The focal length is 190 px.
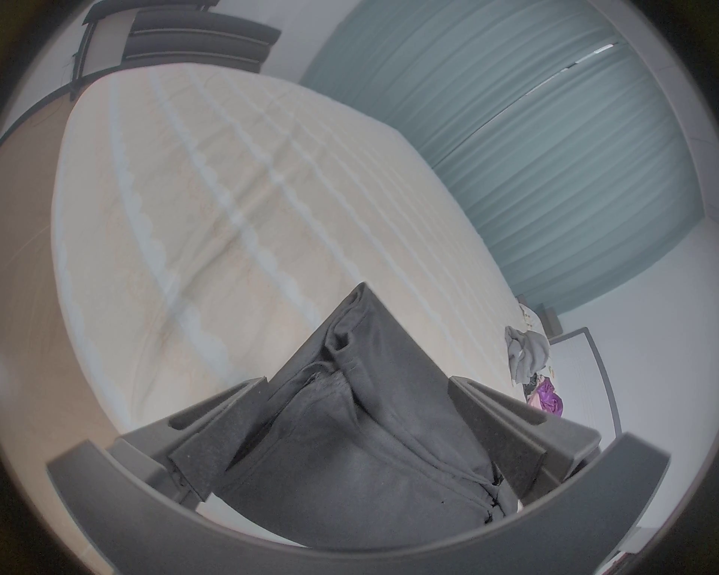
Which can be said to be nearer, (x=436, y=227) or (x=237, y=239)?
(x=237, y=239)

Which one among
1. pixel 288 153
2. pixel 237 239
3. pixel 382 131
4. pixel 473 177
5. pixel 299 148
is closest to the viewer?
pixel 237 239

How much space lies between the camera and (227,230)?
139mm

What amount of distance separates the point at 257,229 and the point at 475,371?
0.397m

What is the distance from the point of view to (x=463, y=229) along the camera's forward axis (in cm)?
75.1

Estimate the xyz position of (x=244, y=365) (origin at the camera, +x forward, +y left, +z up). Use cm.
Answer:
(11.3, 7.6, -5.2)

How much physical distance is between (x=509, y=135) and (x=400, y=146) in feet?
3.075

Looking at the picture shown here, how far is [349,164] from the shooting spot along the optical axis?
327 mm

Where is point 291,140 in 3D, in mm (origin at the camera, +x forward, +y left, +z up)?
(248, 103, 228)

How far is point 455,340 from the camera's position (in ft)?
0.989

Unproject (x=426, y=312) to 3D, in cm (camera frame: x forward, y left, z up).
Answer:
(27.7, -10.0, -3.6)

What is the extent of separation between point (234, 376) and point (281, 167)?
0.233m

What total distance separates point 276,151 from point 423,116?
4.990 ft

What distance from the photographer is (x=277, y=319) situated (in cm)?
14.2

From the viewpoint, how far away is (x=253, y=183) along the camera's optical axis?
0.174 meters

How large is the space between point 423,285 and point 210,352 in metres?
0.286

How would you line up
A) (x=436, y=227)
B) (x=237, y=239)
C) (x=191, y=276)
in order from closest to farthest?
(x=191, y=276) → (x=237, y=239) → (x=436, y=227)

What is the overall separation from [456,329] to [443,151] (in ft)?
4.786

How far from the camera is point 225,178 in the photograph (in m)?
0.153

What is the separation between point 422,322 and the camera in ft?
0.855

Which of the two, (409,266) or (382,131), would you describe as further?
(382,131)

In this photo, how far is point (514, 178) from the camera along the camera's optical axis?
1033 mm
